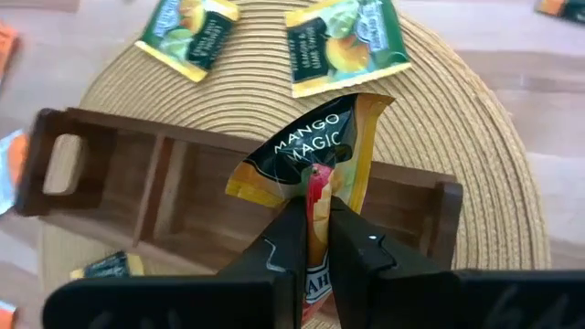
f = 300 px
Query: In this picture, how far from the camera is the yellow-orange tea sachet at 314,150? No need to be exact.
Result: 10cm
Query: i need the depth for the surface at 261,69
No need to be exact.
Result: 22cm
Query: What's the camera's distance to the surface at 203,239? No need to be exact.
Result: 20cm
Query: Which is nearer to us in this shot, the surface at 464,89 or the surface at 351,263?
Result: the surface at 351,263
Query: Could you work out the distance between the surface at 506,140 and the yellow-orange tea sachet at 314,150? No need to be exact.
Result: 13cm
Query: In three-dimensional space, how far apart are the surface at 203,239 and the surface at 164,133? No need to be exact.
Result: 7cm
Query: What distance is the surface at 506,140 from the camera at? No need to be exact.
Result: 17cm
